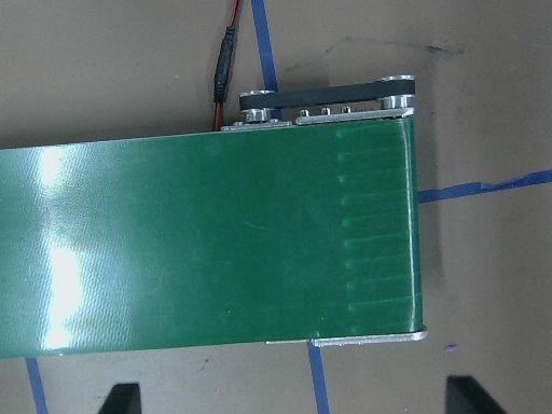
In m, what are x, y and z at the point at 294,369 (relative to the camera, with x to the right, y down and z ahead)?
(0.016, 0.141, 0.436)

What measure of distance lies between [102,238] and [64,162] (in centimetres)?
6.0

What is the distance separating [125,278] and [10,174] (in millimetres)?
110

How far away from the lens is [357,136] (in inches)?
13.44

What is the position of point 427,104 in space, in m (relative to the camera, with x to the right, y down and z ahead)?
(0.123, -0.084, 0.409)

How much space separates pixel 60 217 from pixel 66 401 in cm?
19.1

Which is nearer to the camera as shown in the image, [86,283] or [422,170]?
[86,283]

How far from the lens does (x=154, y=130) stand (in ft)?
1.336

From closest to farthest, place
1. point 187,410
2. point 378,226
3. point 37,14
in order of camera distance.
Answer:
point 378,226, point 37,14, point 187,410

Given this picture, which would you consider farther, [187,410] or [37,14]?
[187,410]

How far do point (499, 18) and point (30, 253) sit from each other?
0.402m

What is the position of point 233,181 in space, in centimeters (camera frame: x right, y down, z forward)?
(-3.0, -1.8, 34.5)

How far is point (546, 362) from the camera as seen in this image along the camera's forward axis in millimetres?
437

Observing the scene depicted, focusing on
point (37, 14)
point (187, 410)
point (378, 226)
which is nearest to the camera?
point (378, 226)

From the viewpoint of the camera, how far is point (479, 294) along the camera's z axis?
1.408 ft

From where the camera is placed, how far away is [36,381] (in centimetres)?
43.5

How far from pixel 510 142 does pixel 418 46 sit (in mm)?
109

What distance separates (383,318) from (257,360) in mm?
132

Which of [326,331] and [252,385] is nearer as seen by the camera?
[326,331]

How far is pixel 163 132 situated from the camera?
1.336 feet

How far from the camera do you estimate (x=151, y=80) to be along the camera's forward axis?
40.3 centimetres

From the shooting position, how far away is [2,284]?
0.355 metres

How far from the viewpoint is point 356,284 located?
354 mm
